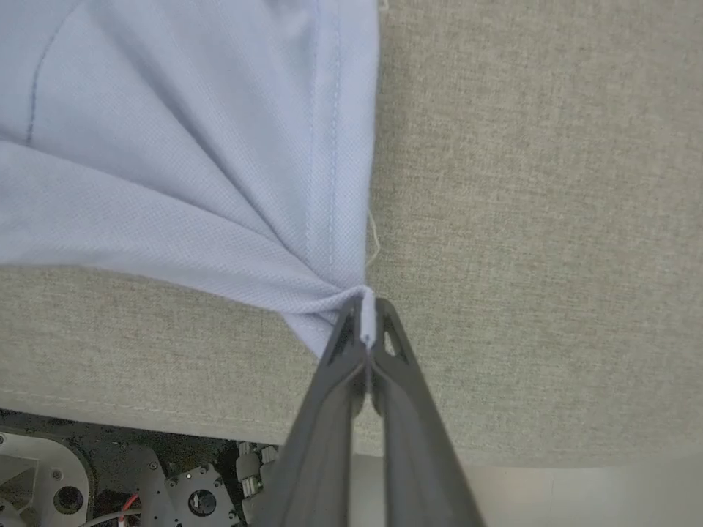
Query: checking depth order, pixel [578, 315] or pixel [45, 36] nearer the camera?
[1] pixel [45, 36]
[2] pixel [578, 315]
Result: 1
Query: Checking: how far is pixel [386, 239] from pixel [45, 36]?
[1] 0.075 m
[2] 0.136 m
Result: 2
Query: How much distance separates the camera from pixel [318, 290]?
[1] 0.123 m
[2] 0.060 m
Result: 1
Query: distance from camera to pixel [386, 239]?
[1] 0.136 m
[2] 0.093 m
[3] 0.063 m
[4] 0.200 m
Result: 1
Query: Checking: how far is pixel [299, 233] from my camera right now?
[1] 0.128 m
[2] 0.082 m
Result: 1
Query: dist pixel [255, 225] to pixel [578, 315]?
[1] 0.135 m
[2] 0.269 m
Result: 1
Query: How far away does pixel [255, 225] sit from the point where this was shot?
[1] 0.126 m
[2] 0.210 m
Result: 1
